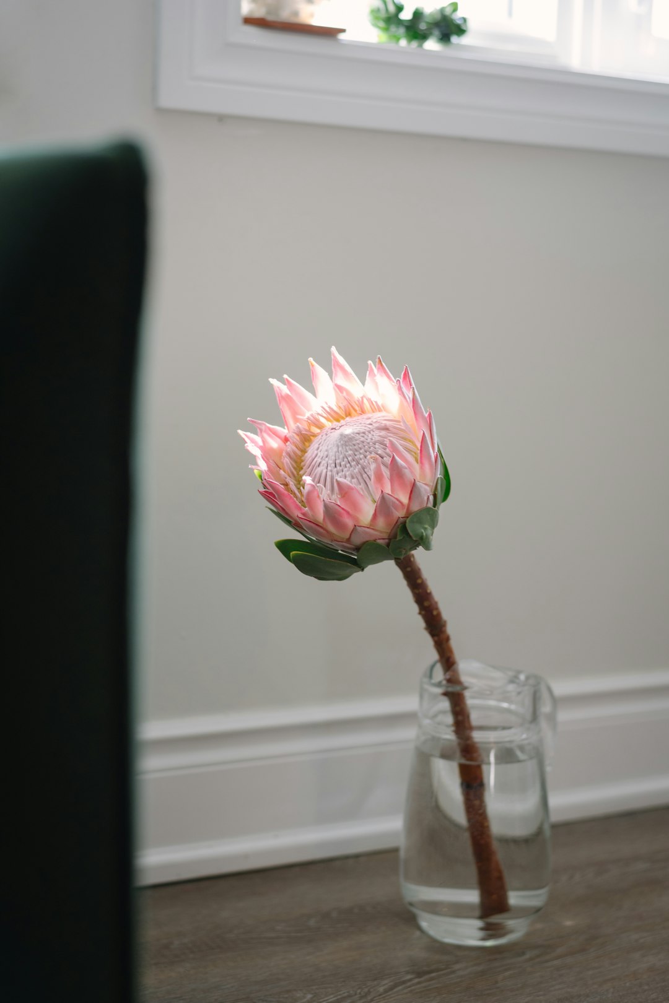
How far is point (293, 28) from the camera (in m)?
1.039
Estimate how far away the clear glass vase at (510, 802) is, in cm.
90.6
